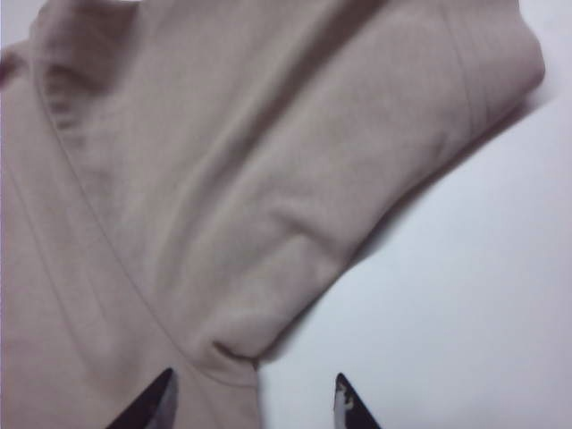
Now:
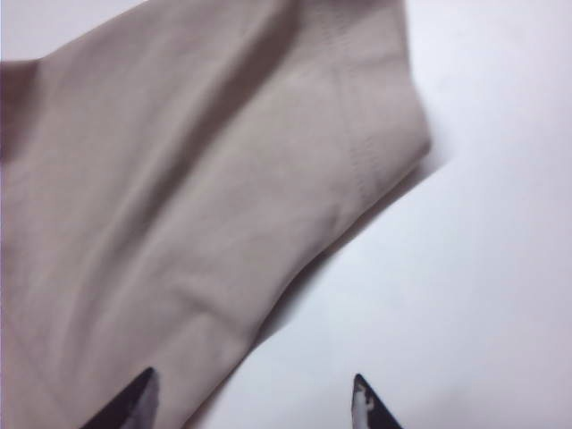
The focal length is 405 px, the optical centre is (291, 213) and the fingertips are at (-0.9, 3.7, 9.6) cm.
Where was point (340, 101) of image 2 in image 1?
[449, 35]
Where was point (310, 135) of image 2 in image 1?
[417, 67]
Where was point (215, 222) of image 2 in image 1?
[317, 149]
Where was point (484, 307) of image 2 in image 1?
out of view
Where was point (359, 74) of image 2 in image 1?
[469, 11]
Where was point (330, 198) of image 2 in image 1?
[437, 126]
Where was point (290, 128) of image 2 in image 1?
[397, 61]
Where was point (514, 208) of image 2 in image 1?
out of view
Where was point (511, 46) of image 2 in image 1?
out of view
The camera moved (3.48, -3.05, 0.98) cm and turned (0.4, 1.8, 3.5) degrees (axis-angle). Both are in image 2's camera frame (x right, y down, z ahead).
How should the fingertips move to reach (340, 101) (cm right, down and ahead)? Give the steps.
Same point in image 1: (449, 35)
Lens distortion: small
Corrected for the turn = (449, 35) rotated by (-0.4, -1.8, -3.5) degrees = (423, 32)
Shift in x = 423 - 340 = 83 px
Pixels from centre = 423 - 291 = 132 px
Depth = (focal length * move right - pixels from centre * move ahead) / shift = (405 * 3.48 - 132 * 0.98) / 83 = (1409.4 - 129.36) / 83 = 1280.04 / 83 = 15.4 cm
Right of the camera = (x - centre x) * depth / focal length = (340 - 291) * 15.4 / 405 = 1.9 cm
Down from the camera = (y - centre y) * depth / focal length = (101 - 213) * 15.4 / 405 = -4.3 cm
From the fingertips = (right, down, depth) - fingertips = (1.9, -4.3, 15.4) - (-0.9, 3.7, 9.6) = (2.8, -8.0, 5.8) cm
Between the fingers? no
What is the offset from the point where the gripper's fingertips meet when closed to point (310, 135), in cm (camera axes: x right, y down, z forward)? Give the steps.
Same point in image 1: (417, 67)
Lens distortion: small
Corrected for the turn = (417, 67) rotated by (-0.4, -1.8, -3.5) degrees = (394, 65)
Shift in x = 394 - 310 = 84 px
Pixels from centre = 394 - 291 = 103 px
Depth = (focal length * move right - pixels from centre * move ahead) / shift = (405 * 3.48 - 103 * 0.98) / 84 = (1409.4 - 100.94) / 84 = 1308.46 / 84 = 15.6 cm
Right of the camera = (x - centre x) * depth / focal length = (310 - 291) * 15.6 / 405 = 0.7 cm
Down from the camera = (y - centre y) * depth / focal length = (135 - 213) * 15.6 / 405 = -3.0 cm
From the fingertips = (right, down, depth) - fingertips = (0.7, -3.0, 15.6) - (-0.9, 3.7, 9.6) = (1.6, -6.7, 6.0) cm
Between the fingers? no
